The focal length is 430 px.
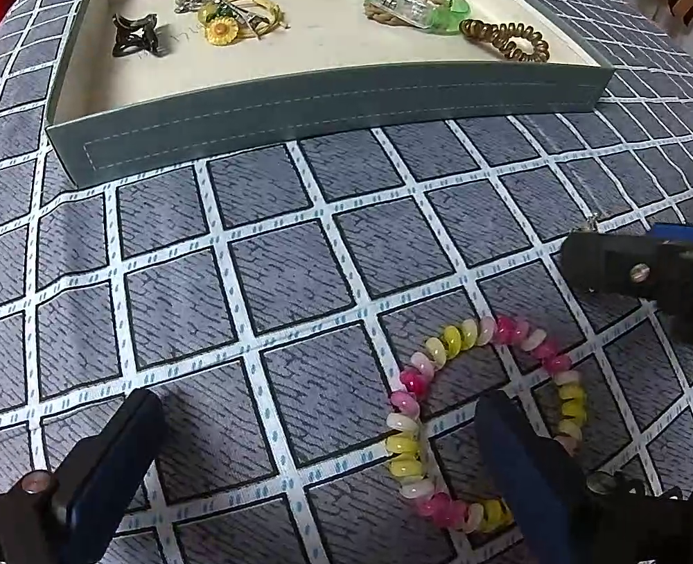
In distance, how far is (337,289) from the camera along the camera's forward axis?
14.1 cm

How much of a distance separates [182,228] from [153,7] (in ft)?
0.68

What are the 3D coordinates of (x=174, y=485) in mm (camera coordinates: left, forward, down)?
(48, 104, 58)

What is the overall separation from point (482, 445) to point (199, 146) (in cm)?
14.6

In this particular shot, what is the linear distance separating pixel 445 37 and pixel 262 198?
17.3 cm

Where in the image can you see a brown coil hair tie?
(508, 38)

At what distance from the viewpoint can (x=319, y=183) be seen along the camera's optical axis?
16.3cm

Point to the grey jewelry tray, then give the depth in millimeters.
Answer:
[314,114], 164 millimeters

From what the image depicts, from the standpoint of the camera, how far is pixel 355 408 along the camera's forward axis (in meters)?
0.12

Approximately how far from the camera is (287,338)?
5.14 inches

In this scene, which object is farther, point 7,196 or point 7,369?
point 7,196

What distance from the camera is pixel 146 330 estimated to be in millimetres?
126

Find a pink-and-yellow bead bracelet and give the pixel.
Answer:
(480,420)

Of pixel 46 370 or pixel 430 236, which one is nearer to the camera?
pixel 46 370

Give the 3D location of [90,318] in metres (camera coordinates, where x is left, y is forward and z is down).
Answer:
(0.086, 0.125, 0.013)

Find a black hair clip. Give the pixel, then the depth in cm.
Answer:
(134,35), 19.1 cm

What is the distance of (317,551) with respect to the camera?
0.328 ft

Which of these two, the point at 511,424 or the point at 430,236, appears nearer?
the point at 511,424

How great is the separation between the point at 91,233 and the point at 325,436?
11.3 centimetres

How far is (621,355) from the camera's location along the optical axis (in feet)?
0.46

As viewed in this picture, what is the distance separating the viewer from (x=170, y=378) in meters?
0.12
